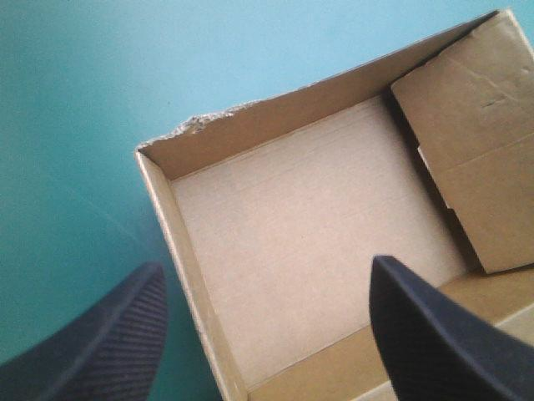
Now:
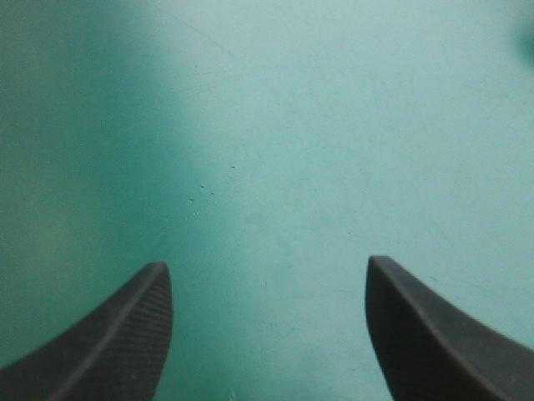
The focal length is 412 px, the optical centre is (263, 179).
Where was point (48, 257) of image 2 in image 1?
out of view
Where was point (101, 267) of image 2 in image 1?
out of view
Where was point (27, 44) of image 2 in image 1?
out of view
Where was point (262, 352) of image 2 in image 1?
out of view
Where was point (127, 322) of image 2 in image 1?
on the gripper
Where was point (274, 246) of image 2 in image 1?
out of view
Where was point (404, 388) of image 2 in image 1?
on the gripper
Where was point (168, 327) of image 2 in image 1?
on the gripper
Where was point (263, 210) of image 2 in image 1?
out of view
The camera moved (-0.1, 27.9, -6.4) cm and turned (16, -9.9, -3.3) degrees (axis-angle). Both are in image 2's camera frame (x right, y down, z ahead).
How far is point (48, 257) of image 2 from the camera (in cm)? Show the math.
Same point in image 1: out of view, so can't triangulate
Estimated depth ≈ 29.2 cm
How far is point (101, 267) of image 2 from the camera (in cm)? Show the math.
Same point in image 1: out of view, so can't triangulate
Estimated depth ≈ 28.4 cm
